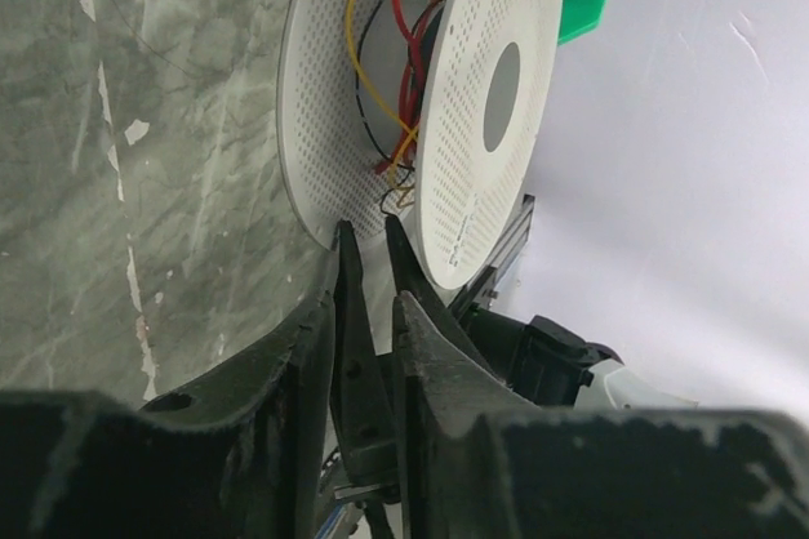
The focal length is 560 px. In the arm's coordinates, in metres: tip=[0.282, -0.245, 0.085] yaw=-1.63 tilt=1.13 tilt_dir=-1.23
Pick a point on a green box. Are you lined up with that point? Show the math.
Green box: at (578, 16)
Where the gripper would land if lowered vertically: (146, 226)
Gap right in the image ≈ 0.336 m
Gap up in the image ≈ 0.024 m
Image right, in the arm's axes = (cos(yaw), sin(yaw)) = (cos(-1.63), sin(-1.63)) = (-0.059, -0.998)
Image up, in the arm's axes = (-sin(yaw), cos(yaw)) = (0.998, -0.059)
Move = gap right × image right + gap up × image up = 0.336 × (-0.059, -0.998) + 0.024 × (0.998, -0.059) = (0.004, -0.337) m
New position = tip + move = (0.282, -0.245) + (0.004, -0.337) = (0.286, -0.582) m
Length of the move = √(0.004² + (-0.337)²) = 0.337 m
Lined up (within 0.02 m)? 0.337 ≥ 0.02, so no
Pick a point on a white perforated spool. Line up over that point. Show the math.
White perforated spool: at (502, 9)
Where the gripper would land if lowered vertically: (146, 226)
Gap right in the image ≈ 0.141 m
Gap up in the image ≈ 0.053 m
Image right, in the arm's axes = (cos(yaw), sin(yaw)) = (cos(-1.63), sin(-1.63)) = (-0.059, -0.998)
Image up, in the arm's axes = (-sin(yaw), cos(yaw)) = (0.998, -0.059)
Move = gap right × image right + gap up × image up = 0.141 × (-0.059, -0.998) + 0.053 × (0.998, -0.059) = (0.045, -0.144) m
New position = tip + move = (0.282, -0.245) + (0.045, -0.144) = (0.327, -0.389) m
Length of the move = √(0.045² + (-0.144)²) = 0.151 m
Lined up to begin with (within 0.02 m)? 0.151 ≥ 0.02, so no
